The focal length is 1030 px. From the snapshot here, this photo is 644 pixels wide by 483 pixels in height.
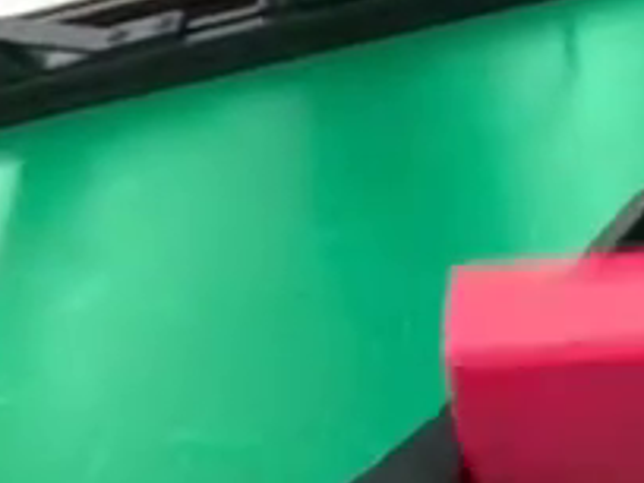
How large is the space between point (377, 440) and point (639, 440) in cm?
17.8

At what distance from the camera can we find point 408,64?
40.1cm

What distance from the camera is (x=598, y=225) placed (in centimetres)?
29.6

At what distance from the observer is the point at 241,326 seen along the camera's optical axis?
0.313 meters

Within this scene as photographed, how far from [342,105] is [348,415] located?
0.511 ft

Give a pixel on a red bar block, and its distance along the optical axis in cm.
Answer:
(617, 453), 8.9 cm

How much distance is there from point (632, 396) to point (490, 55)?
31.7 cm

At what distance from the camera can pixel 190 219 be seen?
0.366 meters

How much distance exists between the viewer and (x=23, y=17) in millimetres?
509

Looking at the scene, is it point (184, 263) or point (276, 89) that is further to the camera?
point (276, 89)

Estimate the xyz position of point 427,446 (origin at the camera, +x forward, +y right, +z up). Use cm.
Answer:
(9.4, 1.0, -1.9)

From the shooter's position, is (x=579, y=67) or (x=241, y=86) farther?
(x=241, y=86)

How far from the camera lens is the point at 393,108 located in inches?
14.99

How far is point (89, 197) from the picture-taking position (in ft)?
1.306

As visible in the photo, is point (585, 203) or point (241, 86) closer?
point (585, 203)

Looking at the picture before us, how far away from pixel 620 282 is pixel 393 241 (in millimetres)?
232

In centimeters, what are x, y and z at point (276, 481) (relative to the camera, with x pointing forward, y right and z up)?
(26.3, -1.1, -6.1)

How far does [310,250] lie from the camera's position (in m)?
0.331
